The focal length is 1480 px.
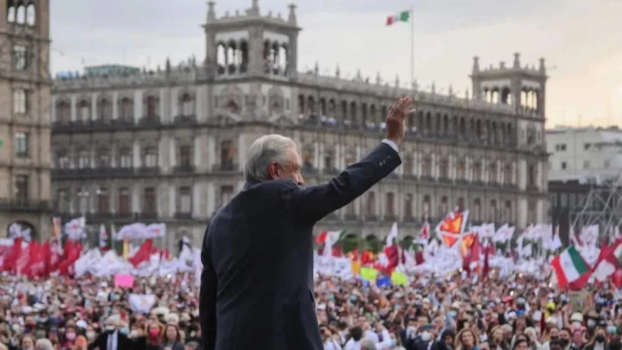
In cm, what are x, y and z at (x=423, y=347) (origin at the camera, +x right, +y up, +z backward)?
(128, -196, -1688)

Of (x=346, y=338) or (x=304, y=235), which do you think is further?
(x=346, y=338)

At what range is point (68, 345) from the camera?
62.9 feet

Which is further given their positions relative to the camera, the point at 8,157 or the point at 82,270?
the point at 8,157

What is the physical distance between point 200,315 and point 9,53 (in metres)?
68.2

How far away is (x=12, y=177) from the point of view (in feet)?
239

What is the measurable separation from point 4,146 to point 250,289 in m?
68.8

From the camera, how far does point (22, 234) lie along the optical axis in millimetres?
70625

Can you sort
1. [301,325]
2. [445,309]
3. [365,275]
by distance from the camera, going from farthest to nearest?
[365,275]
[445,309]
[301,325]

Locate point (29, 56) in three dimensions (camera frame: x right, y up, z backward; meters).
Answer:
(-13.94, 5.87, -73.38)

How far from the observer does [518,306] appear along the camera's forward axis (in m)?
26.7

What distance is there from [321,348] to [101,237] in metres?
67.3

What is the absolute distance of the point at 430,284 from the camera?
131ft

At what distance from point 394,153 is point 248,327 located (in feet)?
2.68

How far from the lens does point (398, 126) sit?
527 cm

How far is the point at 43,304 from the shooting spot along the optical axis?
2788cm

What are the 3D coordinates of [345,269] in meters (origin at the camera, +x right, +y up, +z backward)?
(1.08, -2.93, -45.75)

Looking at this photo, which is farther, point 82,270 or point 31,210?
point 31,210

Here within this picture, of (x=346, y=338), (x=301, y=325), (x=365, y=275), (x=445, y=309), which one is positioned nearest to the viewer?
(x=301, y=325)

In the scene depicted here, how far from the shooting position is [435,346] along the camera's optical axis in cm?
1568

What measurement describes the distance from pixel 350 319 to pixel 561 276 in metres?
9.74

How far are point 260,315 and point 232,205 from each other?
43 centimetres

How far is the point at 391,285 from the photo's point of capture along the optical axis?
132 feet
